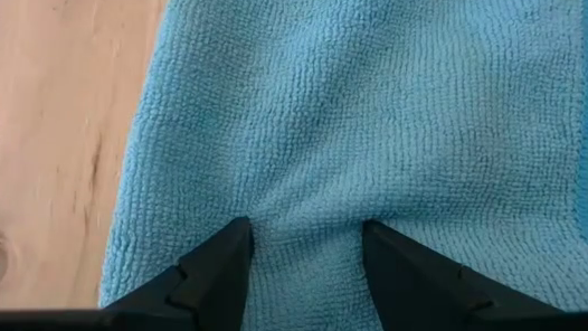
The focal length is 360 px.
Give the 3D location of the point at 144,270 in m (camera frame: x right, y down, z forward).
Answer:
(-0.040, 0.028, 0.093)

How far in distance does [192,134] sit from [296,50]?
0.042 m

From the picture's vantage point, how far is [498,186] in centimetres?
11.0

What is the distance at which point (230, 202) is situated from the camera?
10.8cm

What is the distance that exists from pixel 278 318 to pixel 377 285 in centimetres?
2.9

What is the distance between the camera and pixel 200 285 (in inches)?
2.55

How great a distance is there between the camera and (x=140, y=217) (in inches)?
3.77

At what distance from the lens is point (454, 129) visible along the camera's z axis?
0.360ft

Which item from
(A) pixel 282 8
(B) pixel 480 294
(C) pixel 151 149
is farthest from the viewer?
(A) pixel 282 8

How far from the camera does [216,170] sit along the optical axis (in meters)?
0.108

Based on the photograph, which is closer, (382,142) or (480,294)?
(480,294)

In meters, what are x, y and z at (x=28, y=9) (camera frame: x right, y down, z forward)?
(-0.094, -0.055, 0.122)

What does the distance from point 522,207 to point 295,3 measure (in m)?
0.096

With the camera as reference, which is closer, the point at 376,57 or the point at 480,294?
the point at 480,294

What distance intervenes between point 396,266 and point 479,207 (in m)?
0.042

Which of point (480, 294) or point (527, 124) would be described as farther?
point (527, 124)

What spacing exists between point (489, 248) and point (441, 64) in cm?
5.8

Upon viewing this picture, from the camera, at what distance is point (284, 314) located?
101 millimetres

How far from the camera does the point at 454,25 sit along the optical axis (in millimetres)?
122

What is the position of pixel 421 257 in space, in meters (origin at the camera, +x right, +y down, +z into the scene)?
(0.027, 0.020, 0.079)

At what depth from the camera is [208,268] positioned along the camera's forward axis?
7.2 cm

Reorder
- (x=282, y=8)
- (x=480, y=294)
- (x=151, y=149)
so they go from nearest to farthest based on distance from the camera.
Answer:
(x=480, y=294) → (x=151, y=149) → (x=282, y=8)
